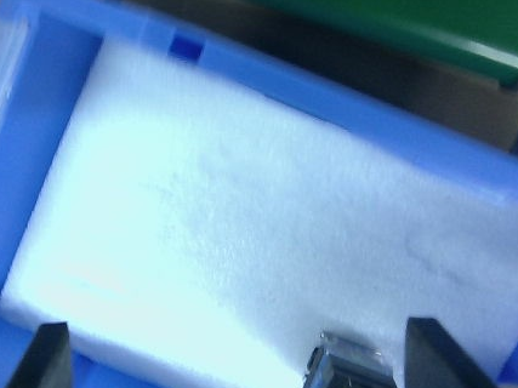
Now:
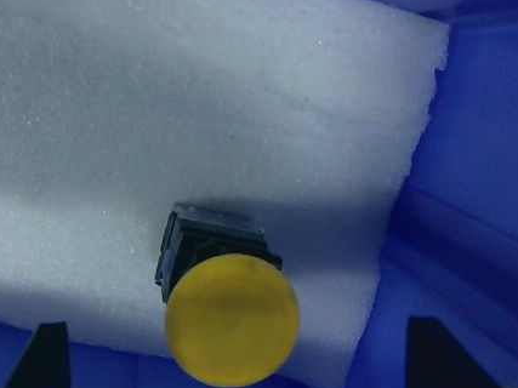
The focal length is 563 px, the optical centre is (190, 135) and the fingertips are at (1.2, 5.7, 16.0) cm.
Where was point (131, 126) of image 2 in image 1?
[295, 267]
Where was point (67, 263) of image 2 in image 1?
[232, 360]
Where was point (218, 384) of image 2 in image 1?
out of view
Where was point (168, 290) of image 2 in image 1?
out of view
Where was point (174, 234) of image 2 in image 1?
[323, 363]
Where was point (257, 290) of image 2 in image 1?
out of view
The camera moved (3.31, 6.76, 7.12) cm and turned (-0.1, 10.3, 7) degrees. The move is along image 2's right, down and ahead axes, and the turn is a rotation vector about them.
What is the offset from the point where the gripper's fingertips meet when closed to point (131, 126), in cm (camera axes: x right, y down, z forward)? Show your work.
Same point in image 1: (295, 267)
Lens distortion: small
Corrected for the turn = (295, 267) rotated by (0.1, -10.3, -7) degrees = (208, 256)
Disparity in y = 256 − 126 = 130 px
Pixels from centre = 256 − 135 = 121 px
Depth = (focal length × move down − pixels from centre × move ahead) ÷ disparity = (563 × 6.76 − 121 × 7.12) ÷ 130 = (3805.88 − 861.52) ÷ 130 = 2944.36 ÷ 130 = 22.6 cm
Right of the camera = (x − centre x) × depth ÷ focal length = (131 − 190) × 22.6 ÷ 563 = -2.4 cm
Down from the camera = (y − centre y) × depth ÷ focal length = (126 − 135) × 22.6 ÷ 563 = -0.4 cm
Offset = (right, down, depth) − fingertips = (-2.4, -0.4, 22.6) − (1.2, 5.7, 16.0) = (-3.6, -6.1, 6.6) cm
Between the fingers? no
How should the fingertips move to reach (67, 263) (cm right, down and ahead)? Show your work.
Same point in image 1: (232, 360)
Lens distortion: small
Corrected for the turn = (232, 360) rotated by (0.1, -10.3, -7) degrees = (158, 358)
Disparity in y = 358 − 263 = 95 px
Pixels from centre = 358 − 135 = 223 px
Depth = (focal length × move down − pixels from centre × move ahead) ÷ disparity = (563 × 6.76 − 223 × 7.12) ÷ 95 = (3805.88 − 1587.76) ÷ 95 = 2218.12 ÷ 95 = 23.3 cm
Right of the camera = (x − centre x) × depth ÷ focal length = (67 − 190) × 23.3 ÷ 563 = -5.1 cm
Down from the camera = (y − centre y) × depth ÷ focal length = (263 − 135) × 23.3 ÷ 563 = 5.3 cm
Offset = (right, down, depth) − fingertips = (-5.1, 5.3, 23.3) − (1.2, 5.7, 16.0) = (-6.3, -0.4, 7.3) cm
Between the fingers? no
